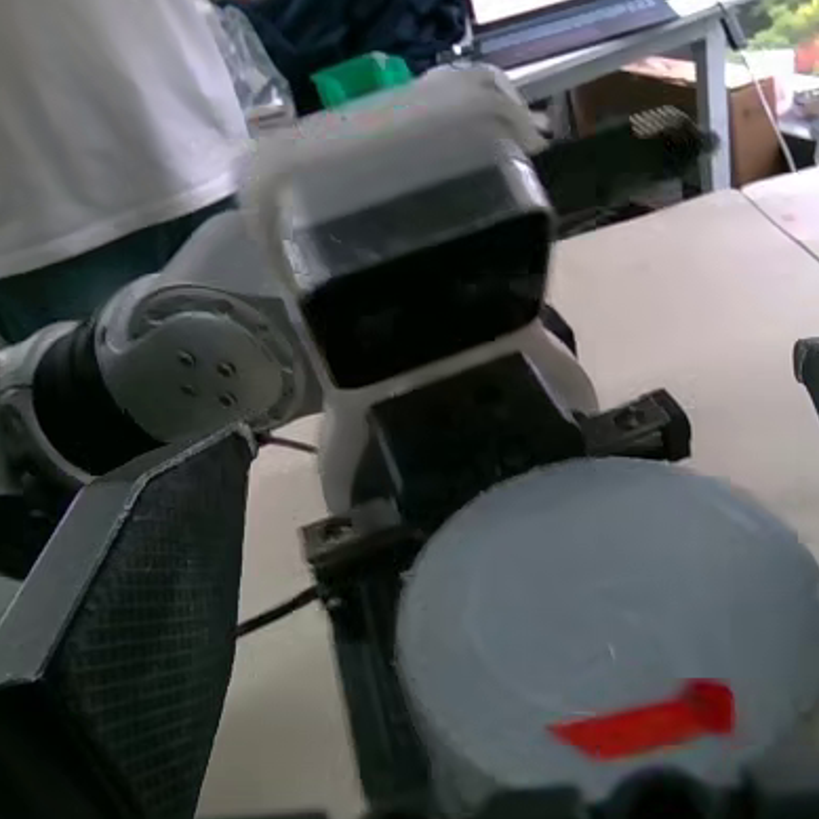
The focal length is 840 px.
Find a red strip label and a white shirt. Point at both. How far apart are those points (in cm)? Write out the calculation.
Red strip label: at (702, 710), depth ≈ 7.9 cm
White shirt: at (28, 22), depth ≈ 88.5 cm
Offset in the image plane ≈ 63.2 cm
Depth offset = 88.5 - 7.9 = 80.6 cm
Distance = √(offset in the image plane² + depth offset²) = √(63.2² + 80.6²) = 102.4 cm
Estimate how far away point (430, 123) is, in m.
0.125
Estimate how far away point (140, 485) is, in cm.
7.9
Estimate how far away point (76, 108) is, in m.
0.910
